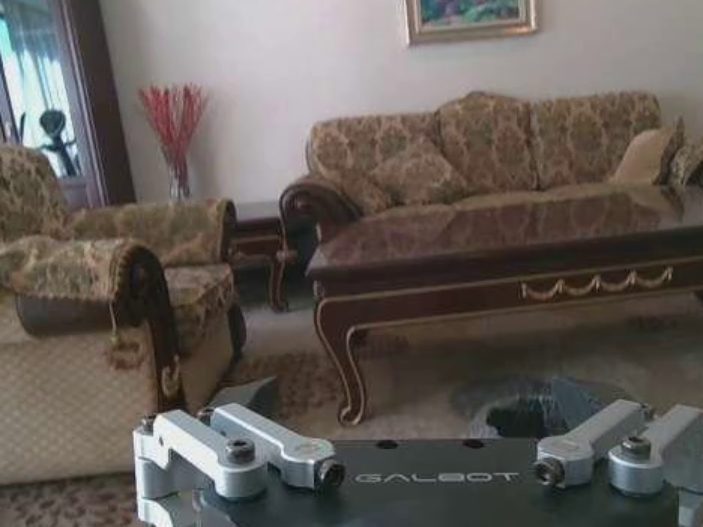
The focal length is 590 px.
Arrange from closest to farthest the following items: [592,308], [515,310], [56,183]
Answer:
[515,310] → [56,183] → [592,308]

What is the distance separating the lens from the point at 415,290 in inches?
67.63

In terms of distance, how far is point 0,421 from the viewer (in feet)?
5.199

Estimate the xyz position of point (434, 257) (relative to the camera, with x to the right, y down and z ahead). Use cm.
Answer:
(23.7, -1.7, 166.8)

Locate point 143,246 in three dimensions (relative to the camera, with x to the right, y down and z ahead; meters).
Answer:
(-0.505, -0.041, 1.474)

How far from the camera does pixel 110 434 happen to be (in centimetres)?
158.7

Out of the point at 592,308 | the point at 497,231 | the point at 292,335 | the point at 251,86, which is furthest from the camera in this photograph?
the point at 251,86

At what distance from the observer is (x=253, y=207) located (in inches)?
132.79

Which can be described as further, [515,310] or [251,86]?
[251,86]

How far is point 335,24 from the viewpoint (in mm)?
3520

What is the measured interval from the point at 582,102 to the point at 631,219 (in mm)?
1735

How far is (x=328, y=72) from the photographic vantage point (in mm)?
3584

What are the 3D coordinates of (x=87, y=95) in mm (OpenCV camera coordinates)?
(-1421, -911, 3260)

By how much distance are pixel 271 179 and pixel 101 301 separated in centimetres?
243.7

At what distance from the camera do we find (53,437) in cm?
159.1

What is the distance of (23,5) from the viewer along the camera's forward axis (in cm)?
317.4

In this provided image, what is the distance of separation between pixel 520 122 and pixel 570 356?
1.712 metres

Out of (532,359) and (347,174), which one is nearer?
(532,359)

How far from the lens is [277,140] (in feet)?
12.074

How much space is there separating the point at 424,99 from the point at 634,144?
49.20 inches

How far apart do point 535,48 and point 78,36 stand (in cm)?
259.6

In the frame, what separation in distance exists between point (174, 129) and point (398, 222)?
1806 mm

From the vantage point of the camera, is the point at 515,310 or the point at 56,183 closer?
the point at 515,310
